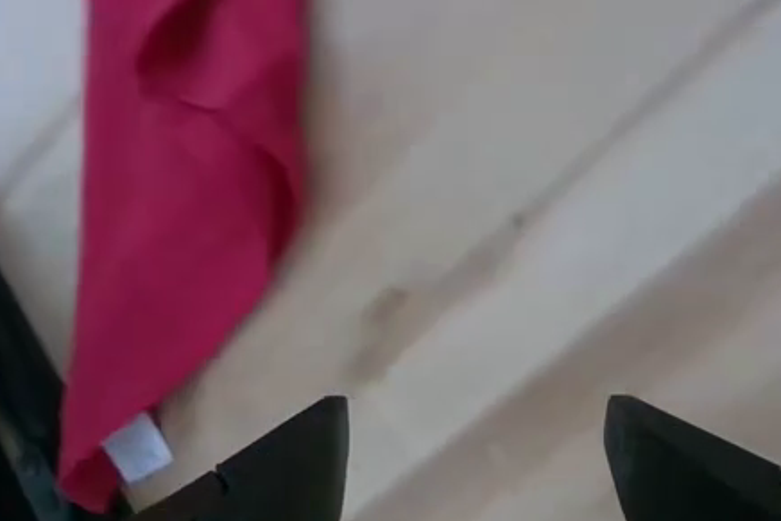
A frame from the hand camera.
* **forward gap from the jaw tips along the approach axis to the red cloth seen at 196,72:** 15 centimeters
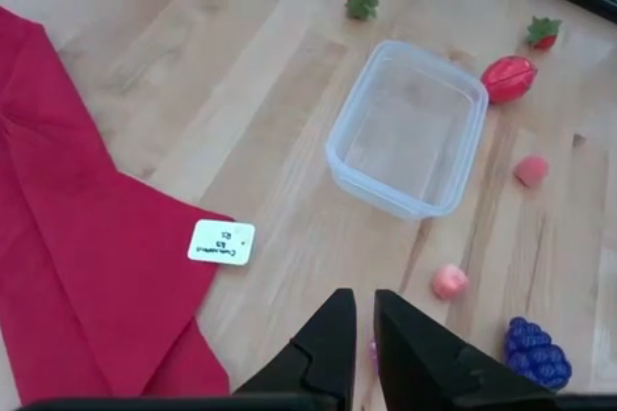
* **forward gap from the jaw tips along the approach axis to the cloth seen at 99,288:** 18 centimeters
